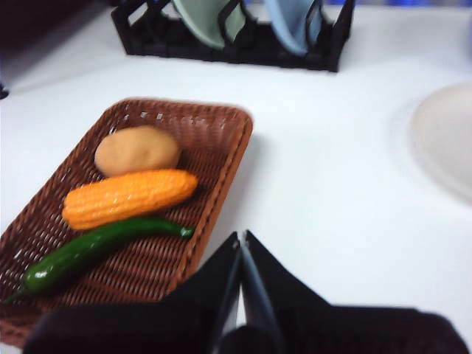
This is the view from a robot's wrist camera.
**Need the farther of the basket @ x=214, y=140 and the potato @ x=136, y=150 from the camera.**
the basket

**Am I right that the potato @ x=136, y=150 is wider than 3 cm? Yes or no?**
yes

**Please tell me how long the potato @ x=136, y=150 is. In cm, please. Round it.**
approximately 9 cm

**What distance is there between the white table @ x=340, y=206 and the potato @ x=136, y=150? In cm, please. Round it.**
approximately 23 cm

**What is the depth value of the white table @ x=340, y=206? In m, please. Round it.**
approximately 0.37 m

